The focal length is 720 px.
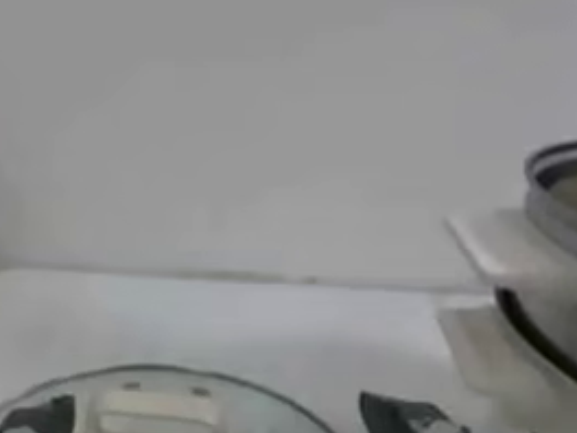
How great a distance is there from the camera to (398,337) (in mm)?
676

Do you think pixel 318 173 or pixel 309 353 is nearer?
pixel 309 353

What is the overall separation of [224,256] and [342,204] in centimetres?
13.4

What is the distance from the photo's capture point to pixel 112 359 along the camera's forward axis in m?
0.59

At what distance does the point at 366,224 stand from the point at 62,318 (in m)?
0.32

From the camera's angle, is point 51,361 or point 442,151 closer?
point 51,361

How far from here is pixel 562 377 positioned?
34.6 centimetres

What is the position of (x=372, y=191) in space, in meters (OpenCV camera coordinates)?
(0.081, -0.024, 0.751)

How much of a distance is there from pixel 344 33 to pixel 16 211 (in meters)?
0.38

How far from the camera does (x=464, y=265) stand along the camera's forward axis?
0.78 metres

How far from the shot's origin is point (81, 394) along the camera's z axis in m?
0.53

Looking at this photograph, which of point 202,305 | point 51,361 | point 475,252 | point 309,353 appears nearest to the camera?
point 475,252

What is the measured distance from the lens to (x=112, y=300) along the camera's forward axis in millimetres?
691

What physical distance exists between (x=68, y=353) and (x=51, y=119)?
0.823 feet

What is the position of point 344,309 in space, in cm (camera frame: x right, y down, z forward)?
(5.1, 9.1, 71.8)

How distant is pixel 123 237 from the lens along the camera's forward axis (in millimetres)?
751

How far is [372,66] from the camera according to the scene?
711 millimetres

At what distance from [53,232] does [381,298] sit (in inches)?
13.75

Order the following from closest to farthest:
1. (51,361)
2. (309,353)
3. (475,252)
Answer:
(475,252), (51,361), (309,353)

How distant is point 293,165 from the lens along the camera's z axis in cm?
73.7

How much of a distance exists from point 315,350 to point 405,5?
0.33 m

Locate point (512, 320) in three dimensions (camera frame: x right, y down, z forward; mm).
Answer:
(113, 54, 391)
